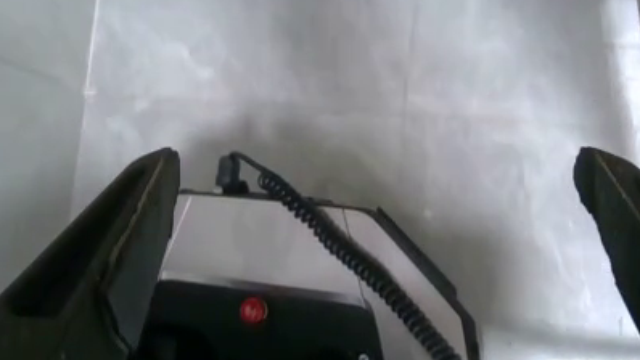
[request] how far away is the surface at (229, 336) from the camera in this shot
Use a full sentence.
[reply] From the lens, the surface at (229, 336) is about 57.9cm away.
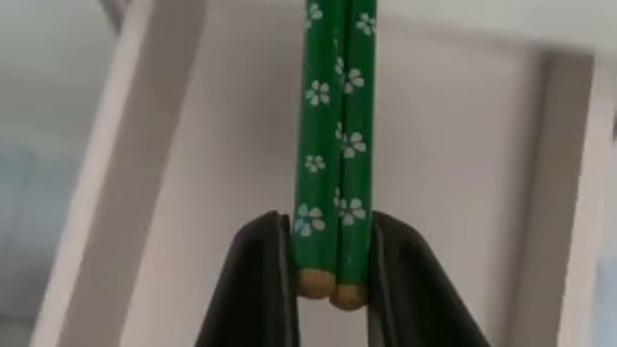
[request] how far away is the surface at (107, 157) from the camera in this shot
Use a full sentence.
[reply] From the lens, the surface at (107, 157) is about 51.0cm away.
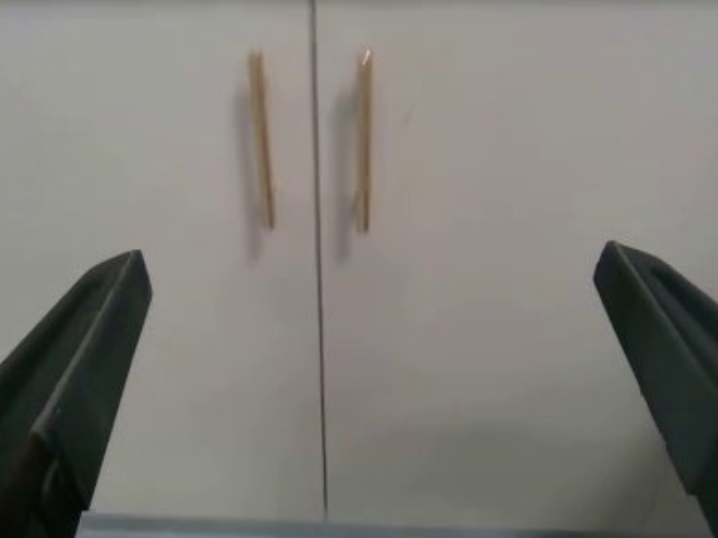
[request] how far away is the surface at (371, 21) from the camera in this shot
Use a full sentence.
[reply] From the lens, the surface at (371, 21) is about 45.3cm away.
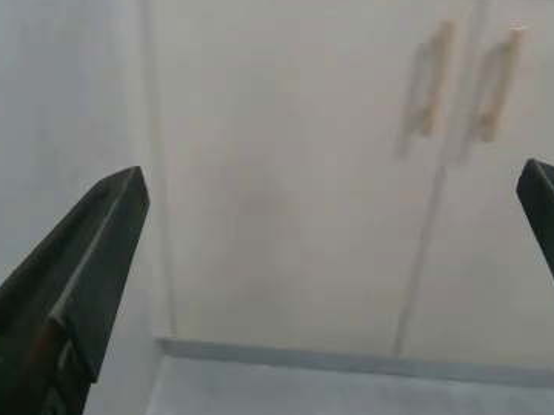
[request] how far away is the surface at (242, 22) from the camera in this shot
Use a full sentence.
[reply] From the lens, the surface at (242, 22) is about 60.3cm away.
